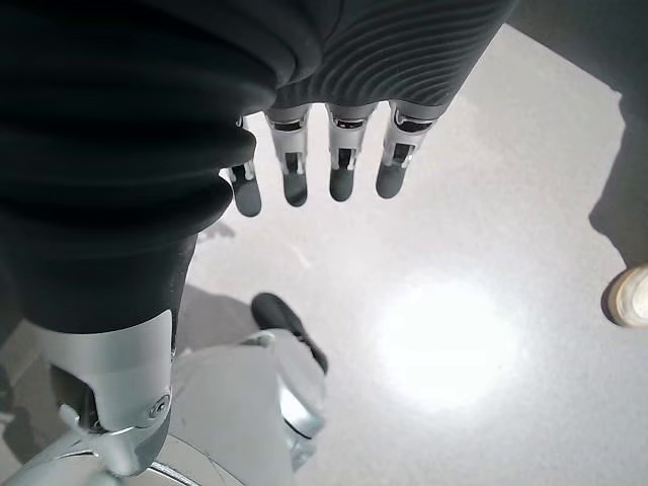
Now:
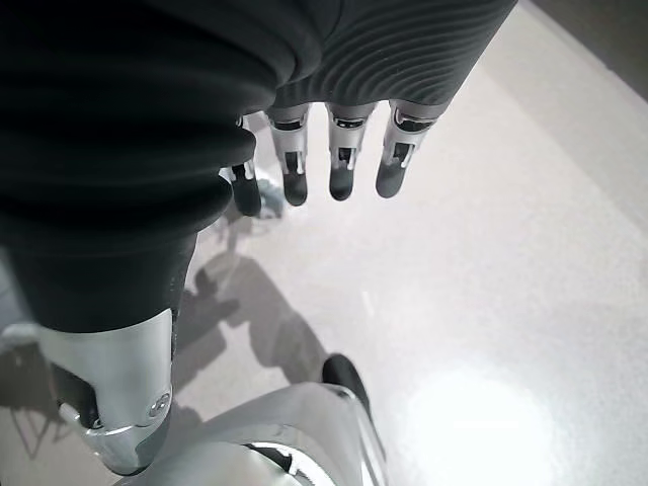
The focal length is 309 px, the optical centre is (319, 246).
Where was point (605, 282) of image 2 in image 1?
[461, 147]
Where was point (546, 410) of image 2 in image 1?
[452, 267]
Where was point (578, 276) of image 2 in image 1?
[440, 151]
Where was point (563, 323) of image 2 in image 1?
[441, 193]
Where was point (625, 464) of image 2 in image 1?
[525, 282]
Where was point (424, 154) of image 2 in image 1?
hidden
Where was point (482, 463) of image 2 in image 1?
[420, 332]
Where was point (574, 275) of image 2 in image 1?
[437, 151]
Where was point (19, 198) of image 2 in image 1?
on the gripper
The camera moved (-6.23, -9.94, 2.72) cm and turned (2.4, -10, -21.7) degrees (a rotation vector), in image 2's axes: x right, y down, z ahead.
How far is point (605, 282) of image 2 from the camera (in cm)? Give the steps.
In image 1: (461, 147)
Lens distortion: small
With the camera's turn undone = (461, 147) rotated by (-2.4, 10, 21.7) degrees = (558, 227)
Disparity in y = 227 - 282 = -55 px
Pixels from centre = 227 - 246 = -19 px
Depth = (focal length · move down - pixels from centre · move ahead) / disparity = (309 · (-9.94) - (-19) · 2.72) / (-55) = (-3071.46 - (-51.68)) / (-55) = -3019.78 / (-55) = 54.9 cm
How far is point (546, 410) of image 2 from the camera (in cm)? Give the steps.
In image 1: (452, 267)
Lens distortion: small
With the camera's turn undone = (452, 267) rotated by (-2.4, 10, 21.7) degrees = (499, 346)
Disparity in y = 346 - 410 = -64 px
Pixels from centre = 346 - 246 = 100 px
Depth = (focal length · move down - pixels from centre · move ahead) / disparity = (309 · (-9.94) - 100 · 2.72) / (-64) = (-3071.46 - 272) / (-64) = -3343.46 / (-64) = 52.2 cm
